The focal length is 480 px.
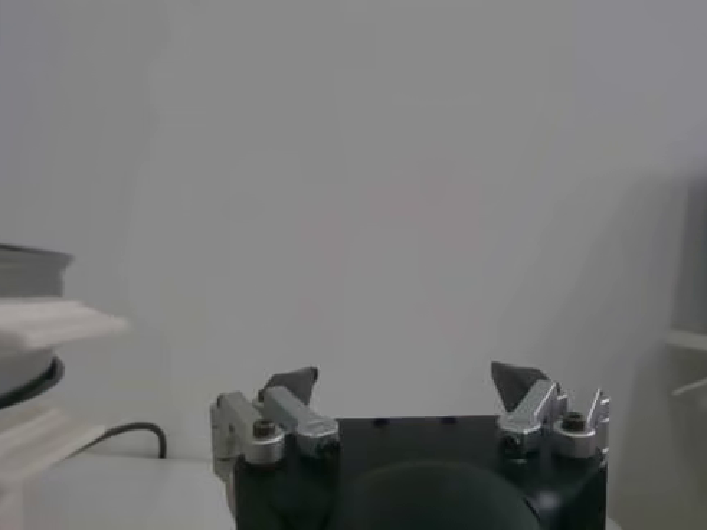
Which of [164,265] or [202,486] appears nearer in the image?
[202,486]

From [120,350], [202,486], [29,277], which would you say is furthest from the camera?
[120,350]

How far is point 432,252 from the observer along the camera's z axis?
56.8 centimetres

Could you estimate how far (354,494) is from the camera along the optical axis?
4.75 inches

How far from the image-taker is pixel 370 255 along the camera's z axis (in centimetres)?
56.5

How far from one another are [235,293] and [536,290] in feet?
1.186

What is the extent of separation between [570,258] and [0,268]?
1.818 ft

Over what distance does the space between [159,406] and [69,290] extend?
164 mm

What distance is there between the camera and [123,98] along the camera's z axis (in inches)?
22.20

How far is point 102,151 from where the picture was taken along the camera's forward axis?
561 mm

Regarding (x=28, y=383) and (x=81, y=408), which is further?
(x=81, y=408)

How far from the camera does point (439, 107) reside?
575 millimetres

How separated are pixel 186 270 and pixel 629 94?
59.4cm

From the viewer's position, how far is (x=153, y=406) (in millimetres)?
550

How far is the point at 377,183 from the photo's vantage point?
1.867 ft

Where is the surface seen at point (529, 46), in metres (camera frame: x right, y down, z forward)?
(0.222, -0.275, 0.583)

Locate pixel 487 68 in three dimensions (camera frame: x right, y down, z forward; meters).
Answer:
(0.167, -0.244, 0.580)

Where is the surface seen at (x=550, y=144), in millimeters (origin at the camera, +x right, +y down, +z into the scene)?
(249, -151, 580)

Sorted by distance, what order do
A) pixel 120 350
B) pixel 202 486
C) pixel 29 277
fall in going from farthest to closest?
pixel 120 350 → pixel 202 486 → pixel 29 277

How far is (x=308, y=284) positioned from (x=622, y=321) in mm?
396

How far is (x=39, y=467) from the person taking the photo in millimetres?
211

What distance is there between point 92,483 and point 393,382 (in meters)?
0.321

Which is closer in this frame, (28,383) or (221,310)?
(28,383)
